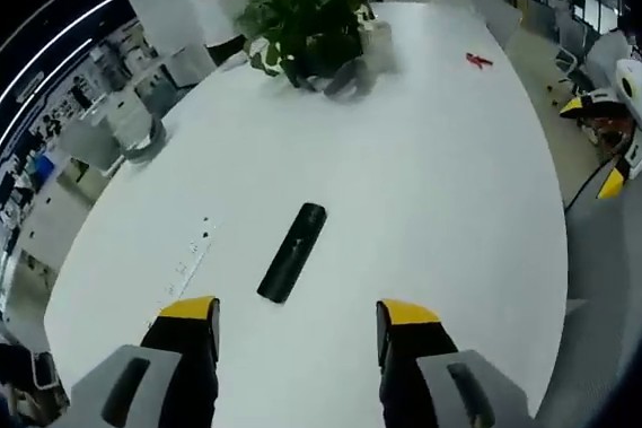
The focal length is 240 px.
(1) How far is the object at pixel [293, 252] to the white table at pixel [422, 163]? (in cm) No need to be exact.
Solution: Just about 25 cm.
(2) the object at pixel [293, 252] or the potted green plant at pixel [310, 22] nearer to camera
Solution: The nearer one is the object at pixel [293, 252].
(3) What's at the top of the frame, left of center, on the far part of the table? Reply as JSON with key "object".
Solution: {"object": "leafy green plant"}
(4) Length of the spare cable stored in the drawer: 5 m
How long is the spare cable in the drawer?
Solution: 5 m
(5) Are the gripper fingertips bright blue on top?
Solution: No, the tops of the fingertips are yellow.
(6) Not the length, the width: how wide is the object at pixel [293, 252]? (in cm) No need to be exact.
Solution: Looks like 4 cm.
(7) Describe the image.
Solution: Two yellow-tipped gripper fingers reach over a white table holding a dark elongated object, a leafy green plant and a small red item, with a cluttered room behind.
